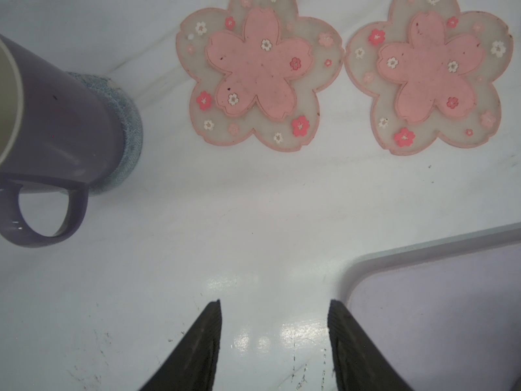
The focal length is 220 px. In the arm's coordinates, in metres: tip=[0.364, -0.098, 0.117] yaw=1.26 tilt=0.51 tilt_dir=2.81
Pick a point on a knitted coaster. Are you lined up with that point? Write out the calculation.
Knitted coaster: pixel (131, 128)
Where the gripper would land: (275, 254)
Gap right in the image ≈ -0.133 m
Gap up in the image ≈ 0.109 m
Image right, in the arm's axes = (cos(yaw), sin(yaw)) = (cos(1.26), sin(1.26)) = (0.306, 0.952)
Image up, in the arm's axes = (-sin(yaw), cos(yaw)) = (-0.952, 0.306)
Move = gap right · image right + gap up · image up = -0.133 · (0.306, 0.952) + 0.109 · (-0.952, 0.306) = (-0.144, -0.093) m
Goal = tip + move = (0.364, -0.098) + (-0.144, -0.093) = (0.220, -0.191) m
Length of the move = √((-0.144)² + (-0.093)²) = 0.171 m
Lined up (within 0.02 m)? 0.171 ≥ 0.02, so no
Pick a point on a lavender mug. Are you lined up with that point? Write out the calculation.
Lavender mug: pixel (61, 135)
Where the gripper would land: (275, 254)
Gap right in the image ≈ -0.131 m
Gap up in the image ≈ 0.084 m
Image right, in the arm's axes = (cos(yaw), sin(yaw)) = (cos(1.26), sin(1.26)) = (0.306, 0.952)
Image up, in the arm's axes = (-sin(yaw), cos(yaw)) = (-0.952, 0.306)
Move = gap right · image right + gap up · image up = -0.131 · (0.306, 0.952) + 0.084 · (-0.952, 0.306) = (-0.120, -0.099) m
Goal = tip + move = (0.364, -0.098) + (-0.120, -0.099) = (0.244, -0.197) m
Length of the move = √((-0.120)² + (-0.099)²) = 0.156 m
Lined up (within 0.02 m)? 0.156 ≥ 0.02, so no
